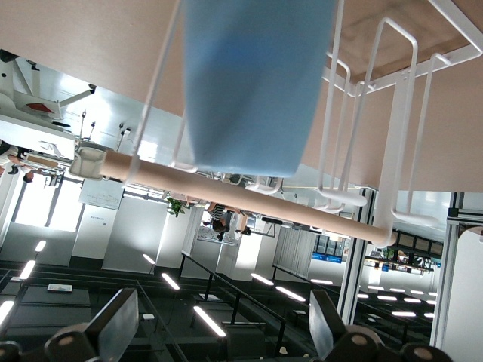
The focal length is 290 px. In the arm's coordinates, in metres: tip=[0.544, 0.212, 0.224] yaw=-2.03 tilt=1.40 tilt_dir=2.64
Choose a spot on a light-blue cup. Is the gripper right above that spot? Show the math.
Light-blue cup: at (253, 83)
Going straight down, the gripper lands at: (256, 153)
Error right in the image ≈ -0.010 m
Error up in the image ≈ 0.011 m
Image right, in the arm's axes = (cos(yaw), sin(yaw)) = (cos(-2.03), sin(-2.03)) = (-0.443, -0.896)
Image up, in the arm's axes = (-sin(yaw), cos(yaw)) = (0.896, -0.443)
Move = error right * image right + error up * image up = -0.010 * (-0.443, -0.896) + 0.011 * (0.896, -0.443) = (0.014, 0.004) m
New position = tip + move = (0.544, 0.212) + (0.014, 0.004) = (0.558, 0.216) m
Length of the move = sqrt(0.014^2 + 0.004^2) = 0.015 m
Lined up (within 0.02 m)? 0.015 < 0.02, so yes
